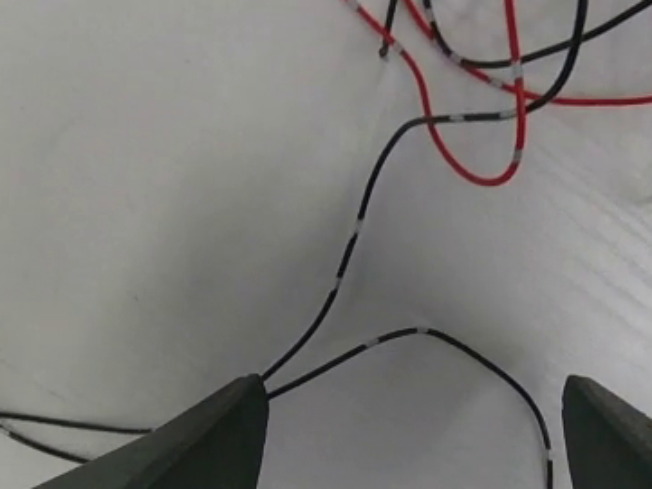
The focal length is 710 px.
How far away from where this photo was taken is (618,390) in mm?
156

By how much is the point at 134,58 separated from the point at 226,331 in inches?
2.48

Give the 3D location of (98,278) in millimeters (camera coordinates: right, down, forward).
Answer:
(-53, 9, 172)

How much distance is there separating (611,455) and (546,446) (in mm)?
54

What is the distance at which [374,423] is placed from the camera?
166mm

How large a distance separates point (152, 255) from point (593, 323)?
0.335 ft

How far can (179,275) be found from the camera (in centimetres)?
16.9

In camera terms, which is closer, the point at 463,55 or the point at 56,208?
the point at 463,55

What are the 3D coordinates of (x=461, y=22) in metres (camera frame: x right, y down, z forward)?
(0.028, -0.046, 0.150)

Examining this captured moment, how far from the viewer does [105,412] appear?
17.8cm

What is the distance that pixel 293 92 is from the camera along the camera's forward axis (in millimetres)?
158

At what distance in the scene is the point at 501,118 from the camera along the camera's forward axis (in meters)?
0.151

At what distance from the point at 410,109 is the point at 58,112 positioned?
0.255 feet

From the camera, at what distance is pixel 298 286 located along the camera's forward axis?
0.164 meters

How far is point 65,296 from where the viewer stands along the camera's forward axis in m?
0.174
